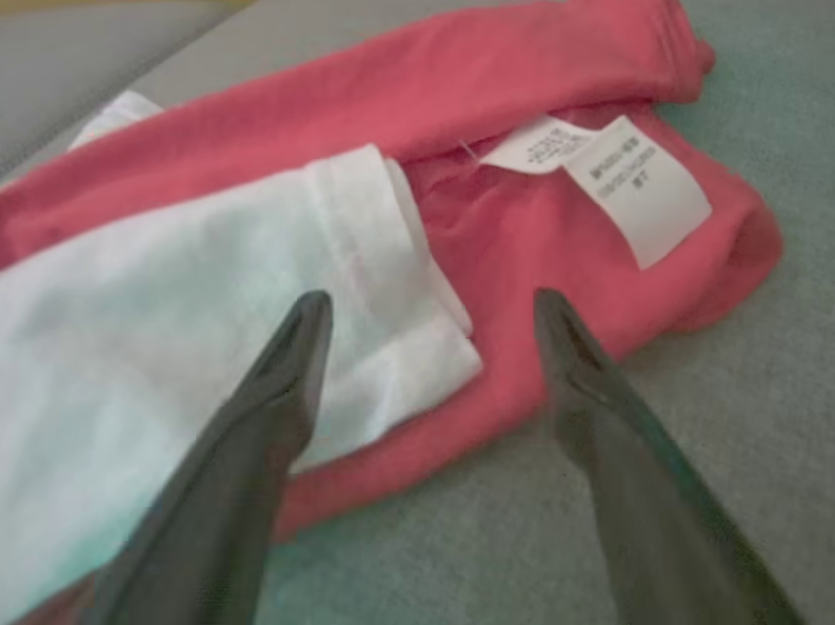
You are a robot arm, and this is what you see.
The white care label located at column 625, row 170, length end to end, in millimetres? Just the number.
33
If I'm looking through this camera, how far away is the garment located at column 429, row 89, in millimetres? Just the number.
160
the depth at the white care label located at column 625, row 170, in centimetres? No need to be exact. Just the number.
12
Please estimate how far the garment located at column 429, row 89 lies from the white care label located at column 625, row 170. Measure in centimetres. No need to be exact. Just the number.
7
